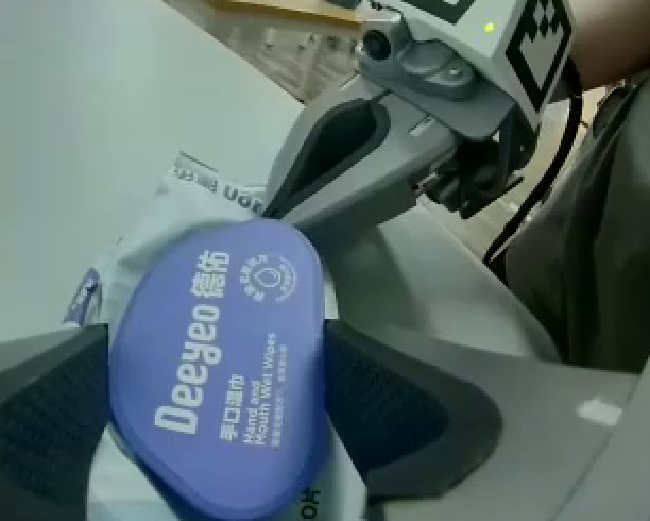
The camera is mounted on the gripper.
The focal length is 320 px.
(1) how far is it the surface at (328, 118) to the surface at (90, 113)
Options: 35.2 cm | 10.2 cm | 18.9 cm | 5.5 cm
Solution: 18.9 cm
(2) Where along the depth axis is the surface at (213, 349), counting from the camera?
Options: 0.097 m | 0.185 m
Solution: 0.097 m
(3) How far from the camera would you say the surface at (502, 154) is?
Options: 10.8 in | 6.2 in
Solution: 6.2 in
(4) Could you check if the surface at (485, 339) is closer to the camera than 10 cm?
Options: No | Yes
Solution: No
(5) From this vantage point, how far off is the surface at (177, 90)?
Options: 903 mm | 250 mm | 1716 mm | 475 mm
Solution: 250 mm
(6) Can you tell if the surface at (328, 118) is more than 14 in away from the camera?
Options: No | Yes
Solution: No
